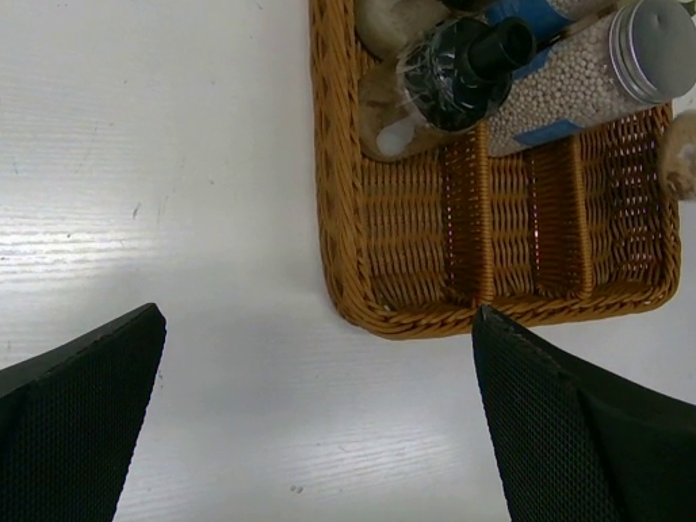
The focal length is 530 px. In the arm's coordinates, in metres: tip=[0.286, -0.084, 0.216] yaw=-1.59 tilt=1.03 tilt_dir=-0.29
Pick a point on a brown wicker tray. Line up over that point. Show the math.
Brown wicker tray: at (559, 233)
Spot straight below the gripper: (197, 304)
Gap right in the image ≈ 0.262 m
Gap up in the image ≈ 0.055 m
Image right, in the arm's axes = (cos(yaw), sin(yaw)) = (cos(-1.59), sin(-1.59)) = (-0.019, -1.000)
Image up, in the arm's axes = (-sin(yaw), cos(yaw)) = (1.000, -0.019)
Move = gap right × image right + gap up × image up = 0.262 × (-0.019, -1.000) + 0.055 × (1.000, -0.019) = (0.050, -0.263) m
Goal = tip + move = (0.286, -0.084) + (0.050, -0.263) = (0.336, -0.347) m
Length of the move = √(0.050² + (-0.263)²) = 0.268 m
Lined up before the move (within 0.02 m)? 0.268 ≥ 0.02, so no
